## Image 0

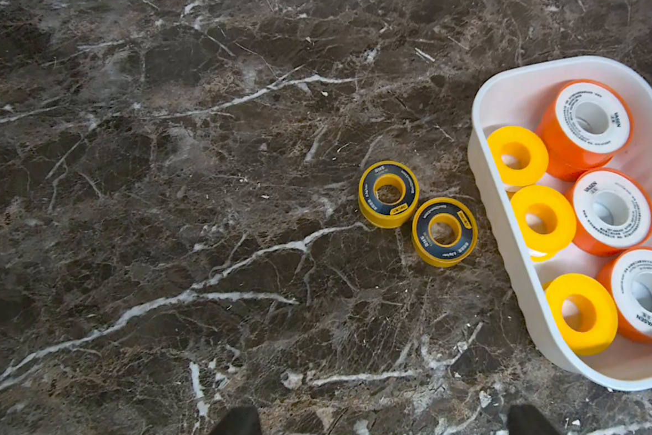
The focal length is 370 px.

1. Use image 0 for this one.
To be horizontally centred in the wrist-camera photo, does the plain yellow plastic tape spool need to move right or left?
left
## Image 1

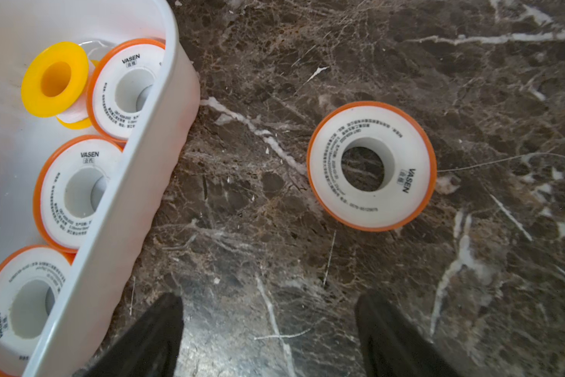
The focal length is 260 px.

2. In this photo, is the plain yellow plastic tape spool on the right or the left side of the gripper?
left
